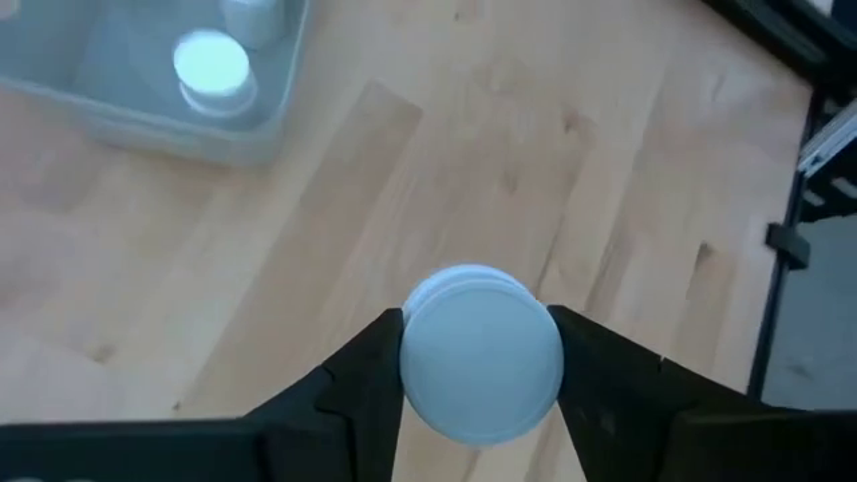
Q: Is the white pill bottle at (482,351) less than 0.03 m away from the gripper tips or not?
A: yes
